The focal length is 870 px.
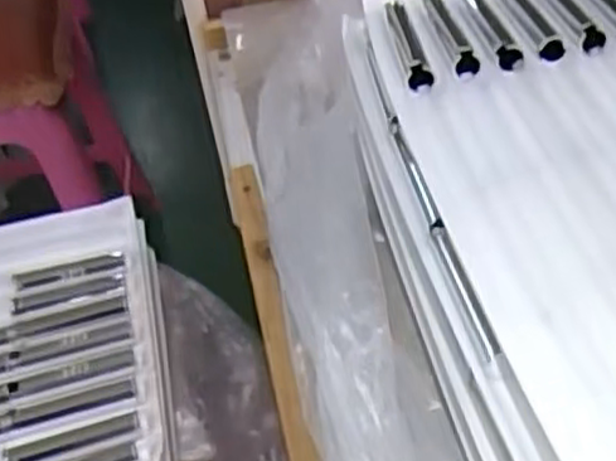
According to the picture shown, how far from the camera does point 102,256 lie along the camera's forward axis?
785 millimetres

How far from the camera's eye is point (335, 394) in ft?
1.47

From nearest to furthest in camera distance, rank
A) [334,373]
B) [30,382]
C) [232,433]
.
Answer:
[334,373], [30,382], [232,433]

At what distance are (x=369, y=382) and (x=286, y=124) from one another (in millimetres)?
293

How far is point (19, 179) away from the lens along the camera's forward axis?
166.5 centimetres

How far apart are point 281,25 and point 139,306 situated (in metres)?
0.28

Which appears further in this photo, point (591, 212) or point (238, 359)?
point (238, 359)

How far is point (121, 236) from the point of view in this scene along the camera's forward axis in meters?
0.82

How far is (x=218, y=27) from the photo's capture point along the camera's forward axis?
2.700 ft

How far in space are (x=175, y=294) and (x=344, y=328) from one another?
459mm

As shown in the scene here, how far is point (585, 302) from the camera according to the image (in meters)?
0.42

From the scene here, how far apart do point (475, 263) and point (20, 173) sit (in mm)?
1348

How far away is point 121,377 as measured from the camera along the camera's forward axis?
2.249 ft

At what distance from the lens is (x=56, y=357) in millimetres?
711

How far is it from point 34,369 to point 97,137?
37.75 inches

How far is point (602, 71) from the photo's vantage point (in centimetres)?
55.2

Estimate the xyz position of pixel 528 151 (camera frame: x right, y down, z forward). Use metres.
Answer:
(0.132, -0.047, 0.513)

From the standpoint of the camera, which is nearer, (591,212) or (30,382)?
(591,212)

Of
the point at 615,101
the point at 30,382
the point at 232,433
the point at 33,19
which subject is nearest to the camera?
the point at 615,101

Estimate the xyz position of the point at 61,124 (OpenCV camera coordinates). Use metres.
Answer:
(-0.338, -0.149, 1.251)

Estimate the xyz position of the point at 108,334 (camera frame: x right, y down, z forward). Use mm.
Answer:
(-154, 81, 720)

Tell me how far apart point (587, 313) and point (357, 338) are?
12.0cm
